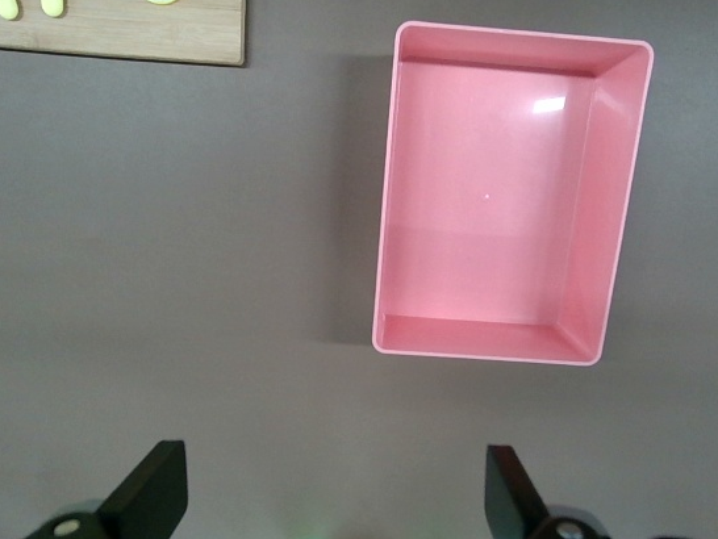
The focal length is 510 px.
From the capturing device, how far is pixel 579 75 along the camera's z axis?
545mm

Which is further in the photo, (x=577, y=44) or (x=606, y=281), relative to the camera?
(x=606, y=281)

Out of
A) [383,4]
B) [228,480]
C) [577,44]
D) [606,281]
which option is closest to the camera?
[577,44]

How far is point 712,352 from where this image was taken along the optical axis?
603 mm

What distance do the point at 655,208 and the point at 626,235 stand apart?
0.144 ft

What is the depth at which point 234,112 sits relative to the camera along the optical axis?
564 mm

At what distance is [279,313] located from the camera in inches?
24.22

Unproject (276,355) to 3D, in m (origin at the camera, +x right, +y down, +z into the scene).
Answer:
(-0.100, 0.105, 0.627)

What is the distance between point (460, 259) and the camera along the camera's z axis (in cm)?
59.7

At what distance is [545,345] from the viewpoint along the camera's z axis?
55.8 cm

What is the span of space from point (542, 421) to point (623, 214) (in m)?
0.291

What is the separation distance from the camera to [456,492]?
660 millimetres

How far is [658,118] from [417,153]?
0.878ft

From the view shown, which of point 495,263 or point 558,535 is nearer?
point 558,535

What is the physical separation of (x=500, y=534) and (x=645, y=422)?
1.997 feet

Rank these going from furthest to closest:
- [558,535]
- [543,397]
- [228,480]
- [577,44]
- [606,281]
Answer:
[228,480] > [543,397] > [606,281] > [577,44] > [558,535]

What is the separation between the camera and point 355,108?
1.833 feet

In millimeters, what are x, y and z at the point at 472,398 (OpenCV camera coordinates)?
(142, 162, 631)

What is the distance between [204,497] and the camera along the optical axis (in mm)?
674

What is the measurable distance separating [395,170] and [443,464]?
37.9 centimetres

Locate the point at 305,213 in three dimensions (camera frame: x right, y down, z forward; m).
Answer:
(-0.061, -0.064, 0.587)

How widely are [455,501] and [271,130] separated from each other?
521mm

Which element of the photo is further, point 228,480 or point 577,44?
point 228,480
